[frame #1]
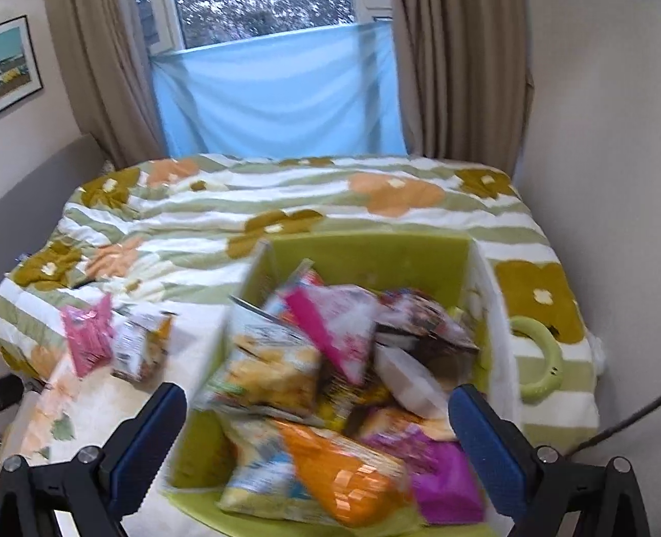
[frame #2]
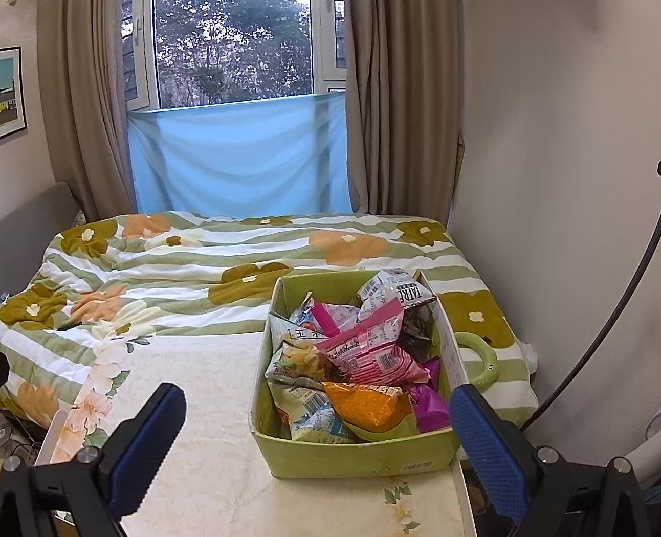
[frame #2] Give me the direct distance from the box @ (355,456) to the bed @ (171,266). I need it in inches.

About 40.5 in

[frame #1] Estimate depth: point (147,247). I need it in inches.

About 36.3 in

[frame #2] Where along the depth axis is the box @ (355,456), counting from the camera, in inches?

About 11.2 in

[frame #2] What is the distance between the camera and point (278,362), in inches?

About 14.2 in

